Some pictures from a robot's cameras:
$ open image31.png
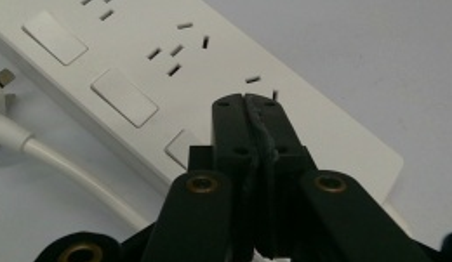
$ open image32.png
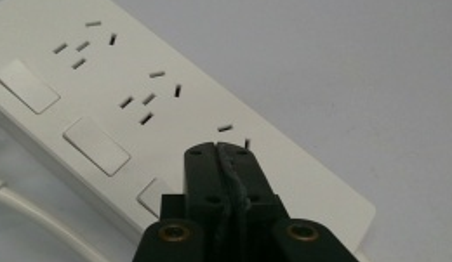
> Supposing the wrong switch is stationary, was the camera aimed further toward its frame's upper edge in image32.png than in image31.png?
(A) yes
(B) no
(A)
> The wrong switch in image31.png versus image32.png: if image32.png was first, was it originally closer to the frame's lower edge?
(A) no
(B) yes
(B)
